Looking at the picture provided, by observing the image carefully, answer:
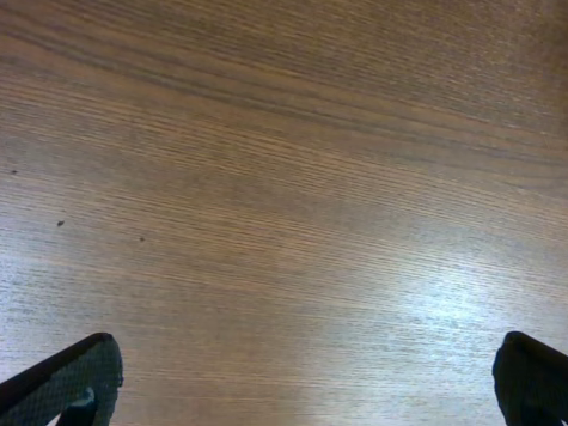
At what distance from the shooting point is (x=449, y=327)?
26.7 cm

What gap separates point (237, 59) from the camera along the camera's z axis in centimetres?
19.1

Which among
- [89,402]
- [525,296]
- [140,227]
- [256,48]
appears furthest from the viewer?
[525,296]

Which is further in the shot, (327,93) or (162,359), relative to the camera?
(162,359)

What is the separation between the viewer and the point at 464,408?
30.1 cm

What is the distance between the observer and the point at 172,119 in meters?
0.199

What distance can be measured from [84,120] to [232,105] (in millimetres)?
72

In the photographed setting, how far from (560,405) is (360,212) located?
16.4 cm

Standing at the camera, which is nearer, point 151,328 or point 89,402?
point 89,402

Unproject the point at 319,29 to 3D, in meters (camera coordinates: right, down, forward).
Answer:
(0.018, -0.090, 0.190)

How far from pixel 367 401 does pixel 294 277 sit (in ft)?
0.409

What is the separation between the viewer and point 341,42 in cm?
19.2

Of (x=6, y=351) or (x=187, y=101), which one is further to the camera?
(x=6, y=351)

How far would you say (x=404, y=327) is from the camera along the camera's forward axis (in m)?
0.263

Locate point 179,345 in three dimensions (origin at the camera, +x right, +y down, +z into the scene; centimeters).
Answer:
(-6.5, 8.3, 24.9)

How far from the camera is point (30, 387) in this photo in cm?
7.0

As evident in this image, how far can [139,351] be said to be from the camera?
0.248 meters

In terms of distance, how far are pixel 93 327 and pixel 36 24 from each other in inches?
6.39

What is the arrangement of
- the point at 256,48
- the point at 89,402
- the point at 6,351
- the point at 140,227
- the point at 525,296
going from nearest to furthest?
the point at 89,402, the point at 256,48, the point at 140,227, the point at 6,351, the point at 525,296

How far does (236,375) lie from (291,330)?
4.9cm

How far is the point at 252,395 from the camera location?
27.1cm

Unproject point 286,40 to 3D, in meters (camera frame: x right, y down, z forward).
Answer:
(0.001, -0.085, 0.190)

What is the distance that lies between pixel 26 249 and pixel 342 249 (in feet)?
0.570
